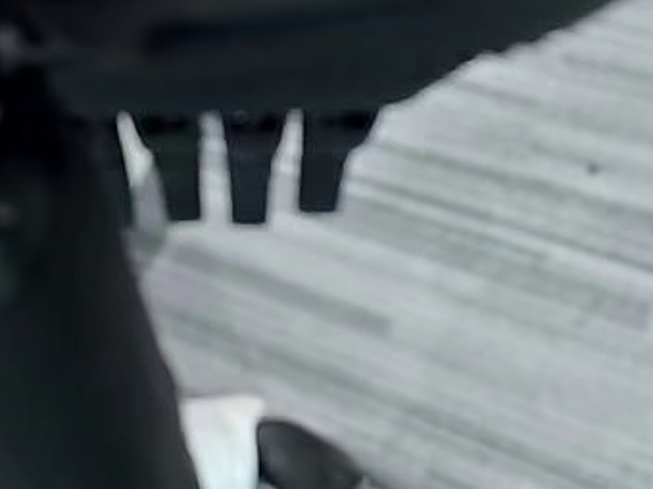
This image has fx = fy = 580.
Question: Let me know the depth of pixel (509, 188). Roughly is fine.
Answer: 26 in

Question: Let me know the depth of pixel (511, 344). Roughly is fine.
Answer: 24 in

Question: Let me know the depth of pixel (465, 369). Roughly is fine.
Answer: 24 in

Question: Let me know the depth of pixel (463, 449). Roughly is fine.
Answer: 23 in

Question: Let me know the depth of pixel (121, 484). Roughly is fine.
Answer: 4 in

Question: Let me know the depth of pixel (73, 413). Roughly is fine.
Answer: 3 in

